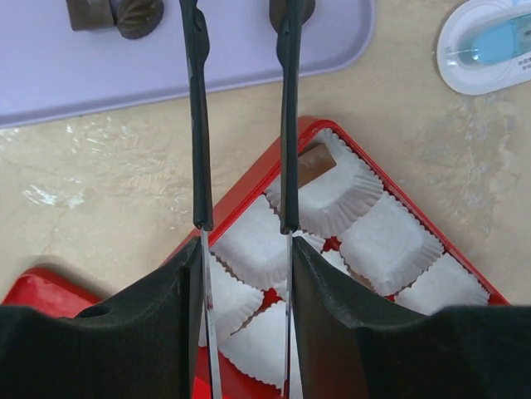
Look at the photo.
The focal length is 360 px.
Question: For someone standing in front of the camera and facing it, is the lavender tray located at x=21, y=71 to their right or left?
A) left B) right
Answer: B

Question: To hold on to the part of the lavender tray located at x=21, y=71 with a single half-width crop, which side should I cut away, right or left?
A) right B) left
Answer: A

